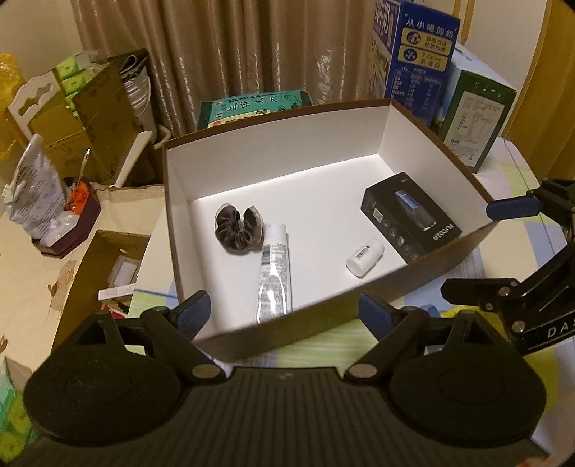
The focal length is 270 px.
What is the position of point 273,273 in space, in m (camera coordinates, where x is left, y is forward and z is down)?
(0.013, 0.295, 0.049)

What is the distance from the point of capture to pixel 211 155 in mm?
328

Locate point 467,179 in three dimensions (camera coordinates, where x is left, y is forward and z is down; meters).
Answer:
(-0.219, 0.265, -0.060)

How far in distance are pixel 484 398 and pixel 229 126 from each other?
335 millimetres

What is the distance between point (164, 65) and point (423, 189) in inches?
52.62

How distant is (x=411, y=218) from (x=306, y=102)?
31.0 cm

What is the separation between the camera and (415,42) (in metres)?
0.265

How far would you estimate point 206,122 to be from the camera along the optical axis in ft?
1.483

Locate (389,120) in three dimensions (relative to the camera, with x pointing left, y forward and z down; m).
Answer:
(-0.164, 0.374, -0.170)

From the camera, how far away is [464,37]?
1.827 feet

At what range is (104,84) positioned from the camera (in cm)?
74.0

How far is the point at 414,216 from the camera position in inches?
12.09

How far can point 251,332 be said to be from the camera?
0.175 metres

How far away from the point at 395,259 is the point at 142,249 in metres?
0.530

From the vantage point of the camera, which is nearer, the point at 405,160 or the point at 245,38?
the point at 405,160

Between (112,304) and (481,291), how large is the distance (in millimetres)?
683

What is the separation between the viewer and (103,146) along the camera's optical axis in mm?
786

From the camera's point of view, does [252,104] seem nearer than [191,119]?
Yes

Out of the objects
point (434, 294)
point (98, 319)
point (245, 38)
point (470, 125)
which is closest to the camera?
point (98, 319)

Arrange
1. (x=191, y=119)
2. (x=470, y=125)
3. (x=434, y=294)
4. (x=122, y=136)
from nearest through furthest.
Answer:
1. (x=434, y=294)
2. (x=470, y=125)
3. (x=122, y=136)
4. (x=191, y=119)

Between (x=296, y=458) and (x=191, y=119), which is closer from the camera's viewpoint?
(x=296, y=458)

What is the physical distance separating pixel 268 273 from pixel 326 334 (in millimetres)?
94

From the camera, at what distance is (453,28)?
228 mm
